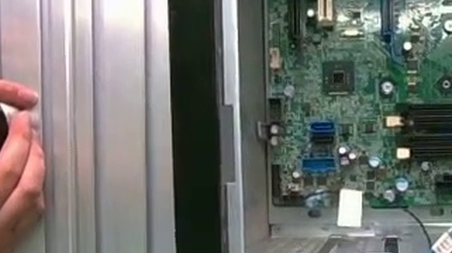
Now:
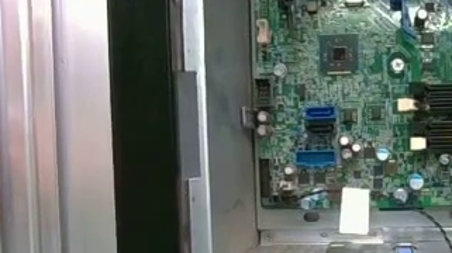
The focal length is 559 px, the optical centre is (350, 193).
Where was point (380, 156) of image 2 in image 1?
[373, 163]
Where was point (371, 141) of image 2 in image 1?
[364, 150]
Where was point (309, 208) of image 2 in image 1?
[312, 206]
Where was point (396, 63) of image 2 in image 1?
[386, 86]
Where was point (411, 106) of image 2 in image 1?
[398, 122]
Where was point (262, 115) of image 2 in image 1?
[274, 129]
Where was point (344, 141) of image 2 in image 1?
[342, 150]
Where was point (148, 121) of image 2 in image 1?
[199, 140]
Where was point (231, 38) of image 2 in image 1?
[250, 66]
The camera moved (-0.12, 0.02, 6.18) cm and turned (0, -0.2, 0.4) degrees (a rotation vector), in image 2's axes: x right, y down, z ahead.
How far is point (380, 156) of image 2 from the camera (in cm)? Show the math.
Match in image 1: (373, 163)
Lens distortion: small
Corrected for the turn = (373, 163) rotated by (0, 0.2, -0.4) degrees = (375, 163)
Shift in y = 163 - 156 = 7 px, too small to triangulate
Estimated depth ≈ 30.7 cm
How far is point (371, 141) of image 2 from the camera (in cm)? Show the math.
Match in image 1: (364, 150)
Lens distortion: small
Corrected for the turn = (364, 150) rotated by (0, 0.2, -0.4) degrees = (366, 150)
Shift in y = 150 - 141 = 9 px, too small to triangulate
Estimated depth ≈ 31.3 cm
